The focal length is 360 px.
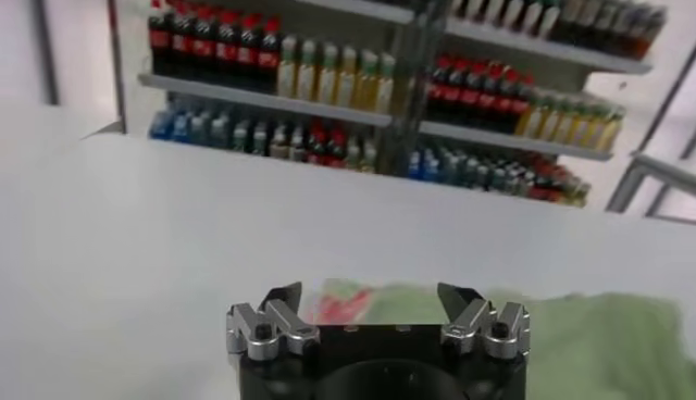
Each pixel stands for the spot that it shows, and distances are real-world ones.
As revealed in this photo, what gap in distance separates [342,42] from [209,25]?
21.59 inches

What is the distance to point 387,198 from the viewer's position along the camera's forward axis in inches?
20.39

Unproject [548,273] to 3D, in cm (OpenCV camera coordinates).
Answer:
(23.9, 8.0, 42.4)

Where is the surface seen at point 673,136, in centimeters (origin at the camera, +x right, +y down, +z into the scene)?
(200.7, -42.7, 219.2)

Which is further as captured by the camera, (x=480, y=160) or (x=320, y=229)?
(x=480, y=160)

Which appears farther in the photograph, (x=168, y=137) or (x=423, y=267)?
(x=168, y=137)

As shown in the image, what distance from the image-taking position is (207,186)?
1.446 ft

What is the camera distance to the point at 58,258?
286 mm

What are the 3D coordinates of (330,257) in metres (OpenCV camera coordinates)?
(-0.018, 0.052, 0.364)

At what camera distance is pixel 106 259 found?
0.295m

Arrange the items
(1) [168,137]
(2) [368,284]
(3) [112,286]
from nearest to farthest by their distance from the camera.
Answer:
(3) [112,286], (2) [368,284], (1) [168,137]

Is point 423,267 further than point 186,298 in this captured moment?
Yes

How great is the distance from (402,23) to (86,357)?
1328 mm

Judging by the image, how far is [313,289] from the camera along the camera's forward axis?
31.6 centimetres

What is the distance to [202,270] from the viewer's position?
12.13 inches

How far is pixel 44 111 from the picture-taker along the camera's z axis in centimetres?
55.0

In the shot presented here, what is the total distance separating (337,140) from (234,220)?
41.51 inches

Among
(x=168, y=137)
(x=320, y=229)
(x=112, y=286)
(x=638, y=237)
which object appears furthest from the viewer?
(x=168, y=137)

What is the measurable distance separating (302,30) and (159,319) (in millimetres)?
1463

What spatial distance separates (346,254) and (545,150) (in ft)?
4.619

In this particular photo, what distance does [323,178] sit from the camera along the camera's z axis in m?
0.534

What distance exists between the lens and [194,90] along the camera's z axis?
1236 mm

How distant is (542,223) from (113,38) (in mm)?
1268
